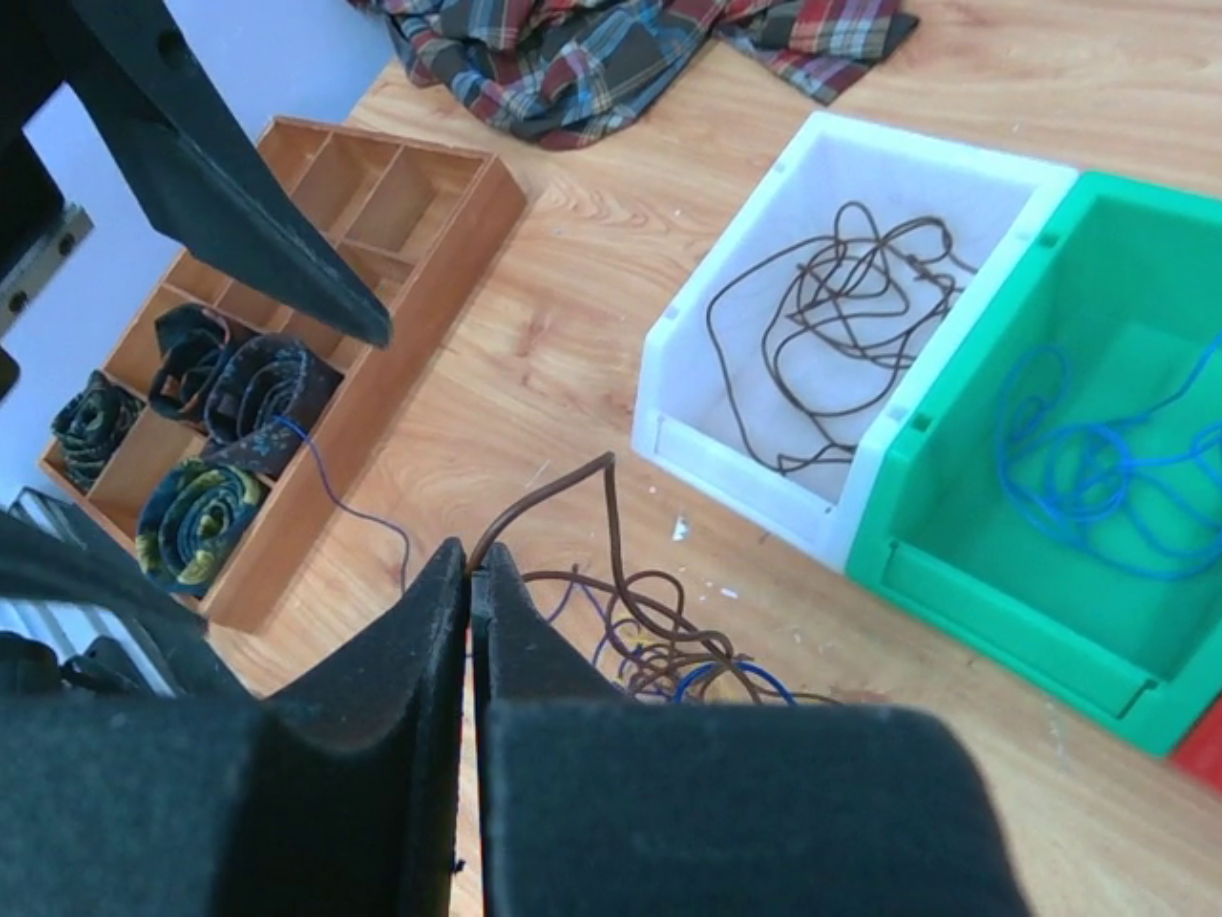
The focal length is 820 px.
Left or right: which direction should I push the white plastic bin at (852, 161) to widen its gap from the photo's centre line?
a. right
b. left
a
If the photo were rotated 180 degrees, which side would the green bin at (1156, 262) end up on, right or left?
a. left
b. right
a
